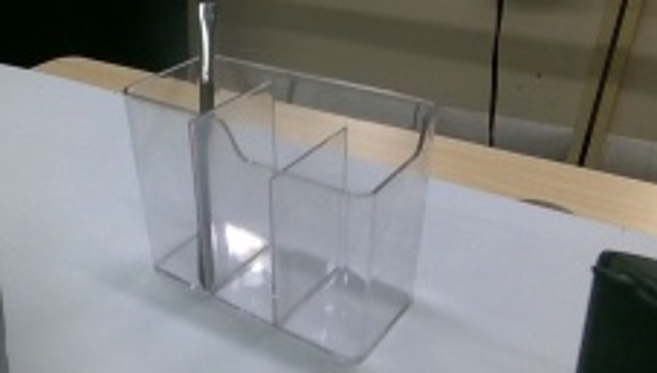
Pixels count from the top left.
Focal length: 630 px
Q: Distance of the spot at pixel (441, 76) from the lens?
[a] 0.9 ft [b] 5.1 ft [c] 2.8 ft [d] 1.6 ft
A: [b] 5.1 ft
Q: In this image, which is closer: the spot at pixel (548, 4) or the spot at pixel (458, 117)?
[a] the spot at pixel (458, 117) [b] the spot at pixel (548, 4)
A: [b] the spot at pixel (548, 4)
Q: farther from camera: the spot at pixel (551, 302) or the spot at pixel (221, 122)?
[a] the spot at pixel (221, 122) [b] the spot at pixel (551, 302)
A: [b] the spot at pixel (551, 302)
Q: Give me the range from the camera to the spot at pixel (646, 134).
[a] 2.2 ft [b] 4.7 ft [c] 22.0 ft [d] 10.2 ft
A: [b] 4.7 ft
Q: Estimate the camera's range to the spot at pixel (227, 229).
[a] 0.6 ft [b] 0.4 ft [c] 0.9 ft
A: [c] 0.9 ft
